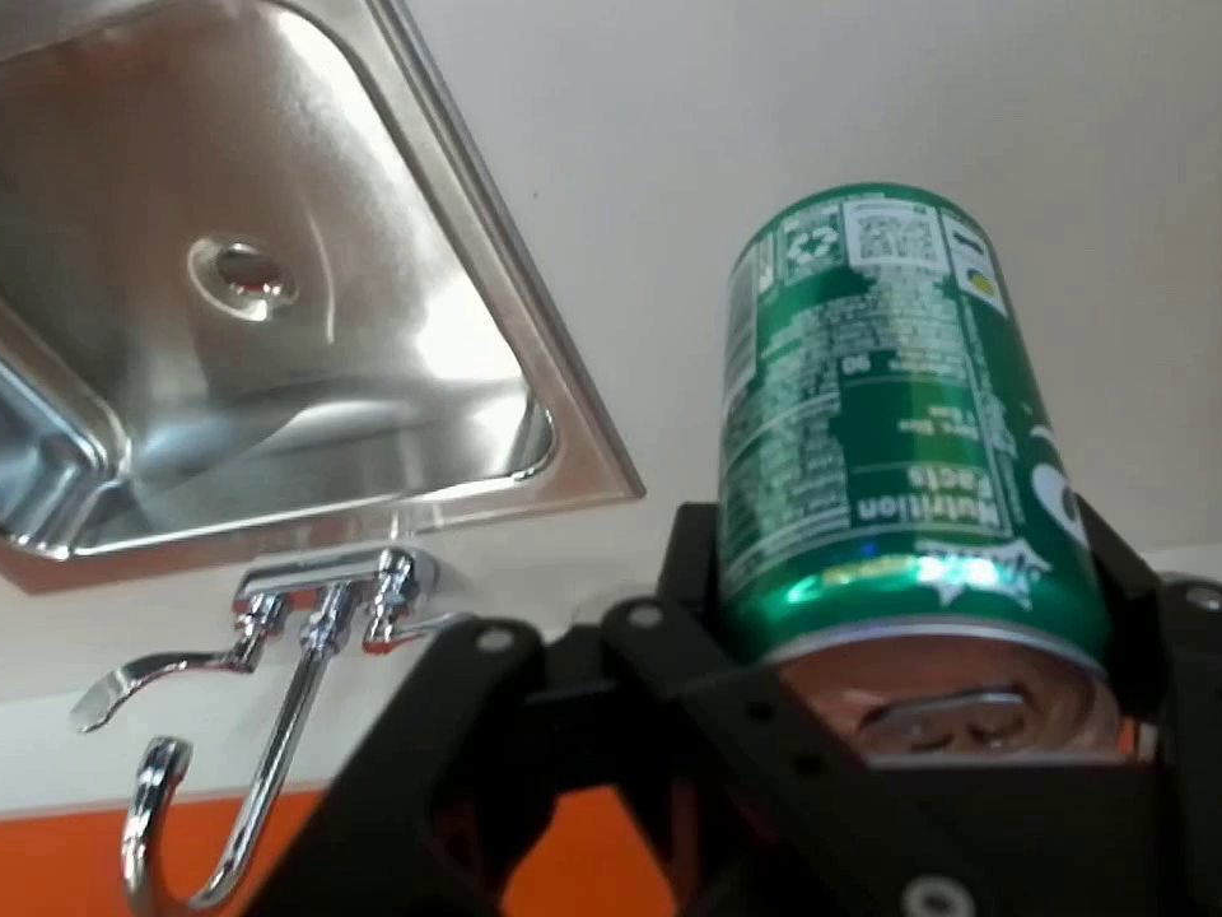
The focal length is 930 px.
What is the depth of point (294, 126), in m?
0.517
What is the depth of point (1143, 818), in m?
0.089
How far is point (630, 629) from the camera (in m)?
0.121
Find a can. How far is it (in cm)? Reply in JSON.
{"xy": [909, 590], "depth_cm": 11.5}
